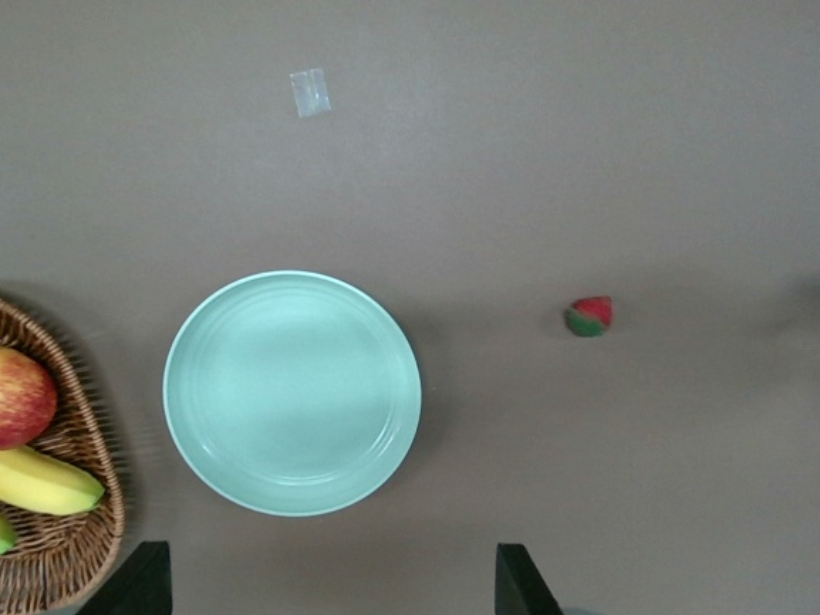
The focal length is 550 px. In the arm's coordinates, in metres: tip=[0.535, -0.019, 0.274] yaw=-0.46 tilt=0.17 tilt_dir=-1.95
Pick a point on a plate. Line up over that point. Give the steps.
Plate: at (293, 395)
Spot straight below the gripper: (350, 336)
Offset right in the picture ≈ -0.047 m
Offset up in the picture ≈ -0.048 m
Picture right, in the arm's axes = (cos(yaw), sin(yaw)) = (cos(-0.46), sin(-0.46)) = (0.896, -0.444)
Picture up, in the arm's axes = (-sin(yaw), cos(yaw)) = (0.444, 0.896)
Move = offset right · picture right + offset up · picture up = -0.047 · (0.896, -0.444) + (-0.048) · (0.444, 0.896) = (-0.063, -0.022) m
Goal = tip + move = (0.535, -0.019) + (-0.063, -0.022) = (0.472, -0.041) m
Distance to move = √((-0.063)² + (-0.022)²) = 0.067 m
Lined up already (within 0.02 m)? 0.067 ≥ 0.02, so no
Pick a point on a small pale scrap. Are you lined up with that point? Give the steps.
Small pale scrap: at (310, 93)
Spot straight below the gripper: (350, 336)
Offset right in the picture ≈ -0.023 m
Offset up in the picture ≈ 0.179 m
Picture right, in the arm's axes = (cos(yaw), sin(yaw)) = (cos(-0.46), sin(-0.46)) = (0.896, -0.444)
Picture up, in the arm's axes = (-sin(yaw), cos(yaw)) = (0.444, 0.896)
Move = offset right · picture right + offset up · picture up = -0.023 · (0.896, -0.444) + 0.179 · (0.444, 0.896) = (0.059, 0.171) m
Goal = tip + move = (0.535, -0.019) + (0.059, 0.171) = (0.594, 0.152) m
Distance to move = √(0.059² + 0.171²) = 0.181 m
Lined up (within 0.02 m)? 0.181 ≥ 0.02, so no
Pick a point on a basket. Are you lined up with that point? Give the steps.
Basket: at (54, 570)
Spot straight below the gripper: (350, 336)
Offset right in the picture ≈ -0.256 m
Offset up in the picture ≈ -0.193 m
Picture right, in the arm's axes = (cos(yaw), sin(yaw)) = (cos(-0.46), sin(-0.46)) = (0.896, -0.444)
Picture up, in the arm's axes = (-sin(yaw), cos(yaw)) = (0.444, 0.896)
Move = offset right · picture right + offset up · picture up = -0.256 · (0.896, -0.444) + (-0.193) · (0.444, 0.896) = (-0.315, -0.059) m
Goal = tip + move = (0.535, -0.019) + (-0.315, -0.059) = (0.220, -0.078) m
Distance to move = √((-0.315)² + (-0.059)²) = 0.320 m
Lined up (within 0.02 m)? 0.320 ≥ 0.02, so no
